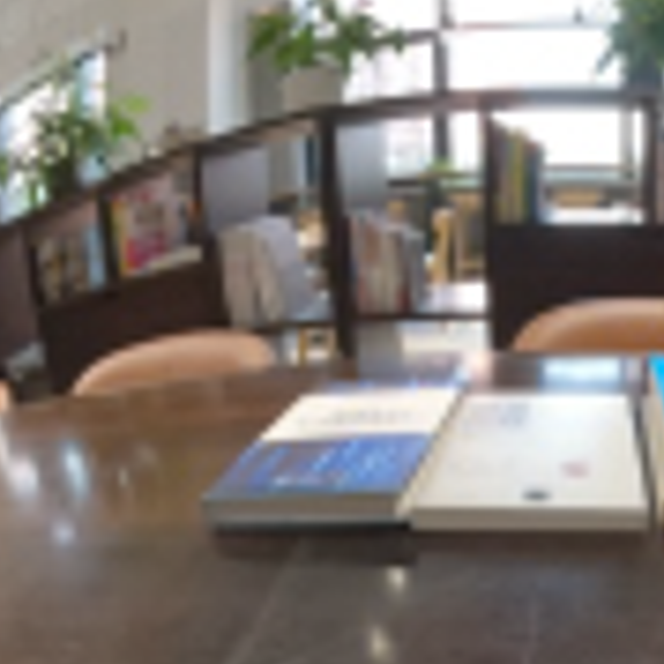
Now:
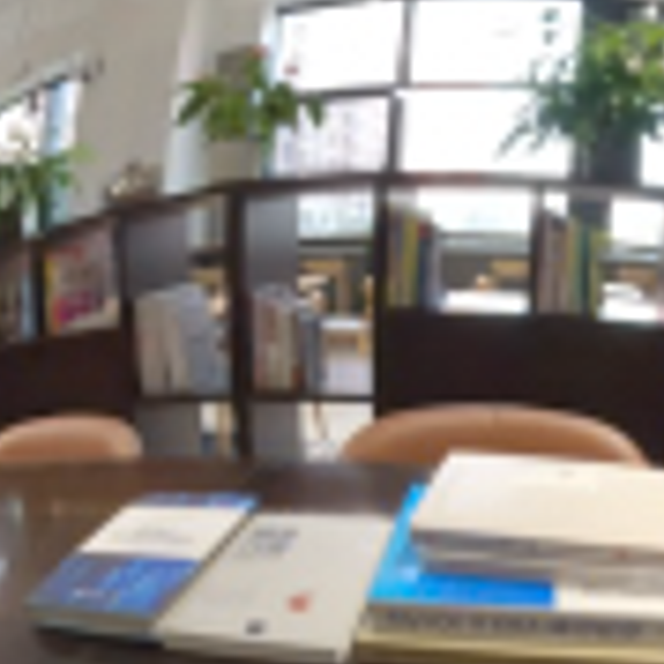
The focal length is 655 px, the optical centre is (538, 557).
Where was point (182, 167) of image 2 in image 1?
[225, 125]
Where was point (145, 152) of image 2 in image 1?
[183, 115]
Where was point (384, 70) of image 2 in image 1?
[424, 16]
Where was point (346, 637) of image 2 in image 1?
[646, 499]
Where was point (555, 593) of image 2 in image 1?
out of view
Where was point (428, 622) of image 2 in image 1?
out of view
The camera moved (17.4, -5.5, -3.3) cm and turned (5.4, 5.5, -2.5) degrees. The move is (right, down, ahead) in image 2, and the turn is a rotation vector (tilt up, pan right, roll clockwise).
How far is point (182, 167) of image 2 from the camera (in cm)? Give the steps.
In image 1: (225, 125)
Lens distortion: too large to triangulate
Estimated depth: about 460.9 cm
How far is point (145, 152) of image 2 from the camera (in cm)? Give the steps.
In image 1: (183, 115)
Lens distortion: too large to triangulate
Estimated depth: about 433.8 cm
